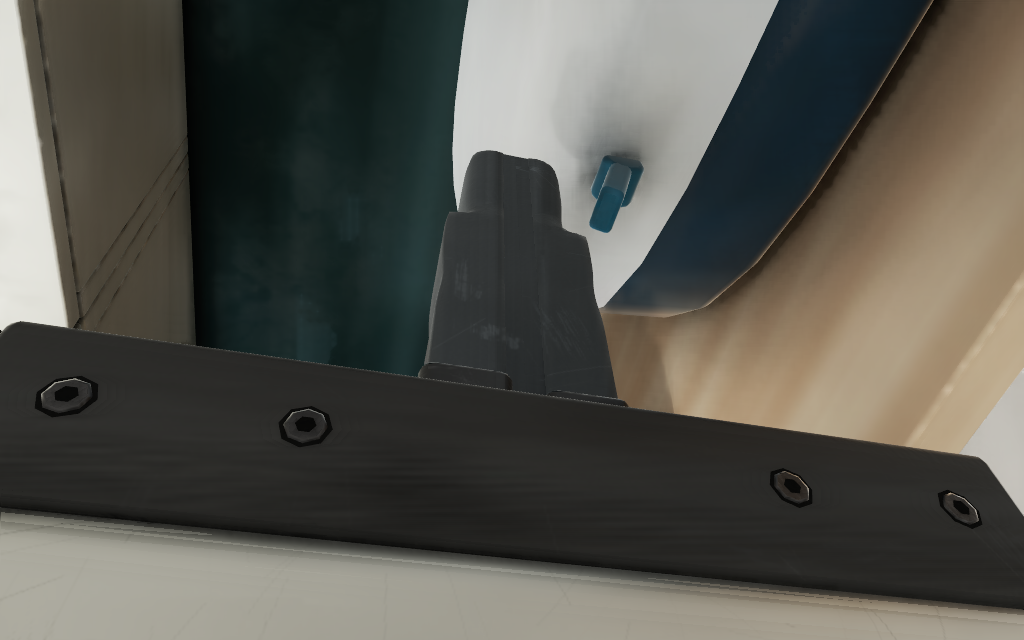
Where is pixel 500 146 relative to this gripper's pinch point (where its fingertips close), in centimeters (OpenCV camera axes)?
(-0.2, -2.9, 6.4)

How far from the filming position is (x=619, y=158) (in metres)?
0.169

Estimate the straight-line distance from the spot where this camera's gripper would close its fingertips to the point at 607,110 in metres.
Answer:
0.036

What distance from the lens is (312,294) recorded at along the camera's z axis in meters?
0.693

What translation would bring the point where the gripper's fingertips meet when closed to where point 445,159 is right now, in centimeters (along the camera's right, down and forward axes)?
(-6.7, -13.4, 49.6)

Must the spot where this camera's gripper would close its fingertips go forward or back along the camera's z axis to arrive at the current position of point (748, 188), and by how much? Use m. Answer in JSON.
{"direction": "forward", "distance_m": 0.036}

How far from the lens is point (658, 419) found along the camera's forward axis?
7.0cm

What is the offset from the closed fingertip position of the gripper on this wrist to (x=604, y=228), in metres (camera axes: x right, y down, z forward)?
(0.025, 0.007, 0.008)

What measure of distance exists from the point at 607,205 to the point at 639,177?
21 millimetres

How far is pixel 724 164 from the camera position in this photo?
17.8 centimetres

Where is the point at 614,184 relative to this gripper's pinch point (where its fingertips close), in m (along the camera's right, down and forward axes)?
(0.027, -0.003, 0.005)

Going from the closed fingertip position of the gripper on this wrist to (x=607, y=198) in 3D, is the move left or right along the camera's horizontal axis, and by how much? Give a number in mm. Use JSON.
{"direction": "right", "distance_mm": 25}

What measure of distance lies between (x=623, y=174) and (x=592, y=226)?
0.016 metres

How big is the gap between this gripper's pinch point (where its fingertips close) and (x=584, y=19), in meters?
0.048

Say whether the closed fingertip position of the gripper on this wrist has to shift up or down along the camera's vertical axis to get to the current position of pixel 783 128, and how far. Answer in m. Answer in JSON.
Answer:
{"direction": "up", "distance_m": 0.023}

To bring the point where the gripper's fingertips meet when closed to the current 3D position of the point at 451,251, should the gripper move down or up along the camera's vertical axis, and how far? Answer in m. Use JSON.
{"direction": "down", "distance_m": 0.018}

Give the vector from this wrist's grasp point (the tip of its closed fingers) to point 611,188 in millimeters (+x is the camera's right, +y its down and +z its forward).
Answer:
(26, -2, 3)

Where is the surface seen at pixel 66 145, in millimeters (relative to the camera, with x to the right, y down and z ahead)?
(-216, -85, 306)

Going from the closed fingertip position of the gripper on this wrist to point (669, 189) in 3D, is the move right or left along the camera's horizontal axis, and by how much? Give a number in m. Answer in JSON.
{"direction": "right", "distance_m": 0.046}
